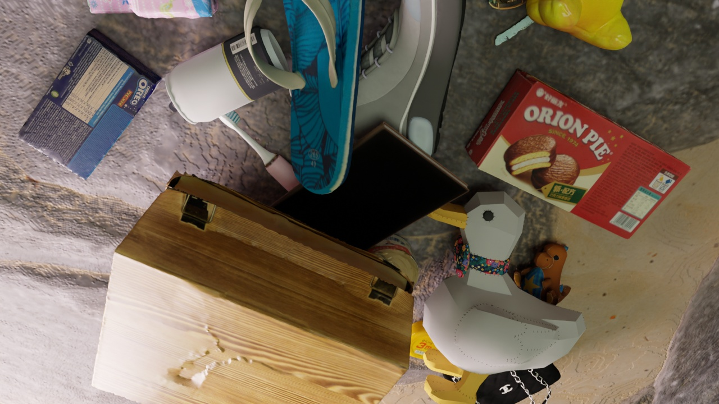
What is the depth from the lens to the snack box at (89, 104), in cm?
55.3
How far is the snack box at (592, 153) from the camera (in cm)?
61.1
